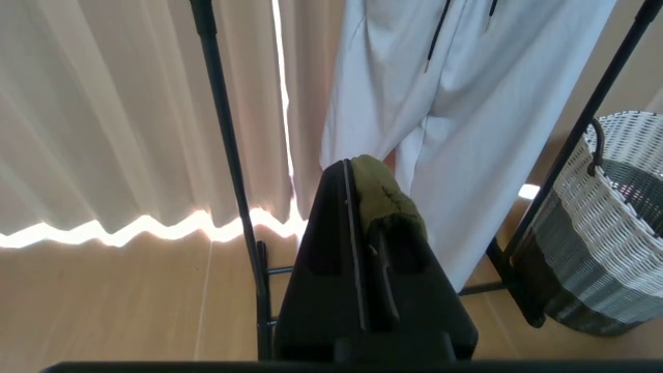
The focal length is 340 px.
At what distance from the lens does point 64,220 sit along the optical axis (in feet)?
3.591

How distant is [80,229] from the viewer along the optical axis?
1129 millimetres

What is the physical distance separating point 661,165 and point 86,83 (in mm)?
1521

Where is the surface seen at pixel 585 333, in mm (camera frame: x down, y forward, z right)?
(404, 900, 696)

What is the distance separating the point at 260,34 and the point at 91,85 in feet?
1.435

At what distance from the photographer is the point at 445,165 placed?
61.4 centimetres

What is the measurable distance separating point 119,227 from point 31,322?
33.6 cm

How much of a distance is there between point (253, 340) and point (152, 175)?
1.820ft

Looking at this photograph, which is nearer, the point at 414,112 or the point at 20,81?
the point at 414,112

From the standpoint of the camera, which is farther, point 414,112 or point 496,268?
point 496,268

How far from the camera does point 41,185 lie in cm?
99.3

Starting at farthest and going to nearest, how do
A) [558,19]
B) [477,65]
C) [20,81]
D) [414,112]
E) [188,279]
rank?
[188,279], [20,81], [414,112], [477,65], [558,19]

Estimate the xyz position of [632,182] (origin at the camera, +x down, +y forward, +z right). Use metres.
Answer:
(-0.001, 0.982, 0.894)

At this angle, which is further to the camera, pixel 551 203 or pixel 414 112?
pixel 551 203

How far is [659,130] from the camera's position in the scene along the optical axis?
919 mm

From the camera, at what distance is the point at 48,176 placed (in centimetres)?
97.4

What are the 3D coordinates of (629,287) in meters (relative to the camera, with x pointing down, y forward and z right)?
(0.211, 0.675, 0.608)

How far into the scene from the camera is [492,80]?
489 millimetres

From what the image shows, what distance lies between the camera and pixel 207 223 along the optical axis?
1164 mm

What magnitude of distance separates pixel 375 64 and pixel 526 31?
0.866 feet

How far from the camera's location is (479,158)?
549 mm

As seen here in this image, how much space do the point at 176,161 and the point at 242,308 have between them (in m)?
0.476

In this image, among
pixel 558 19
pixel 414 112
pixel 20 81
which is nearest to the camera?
pixel 558 19
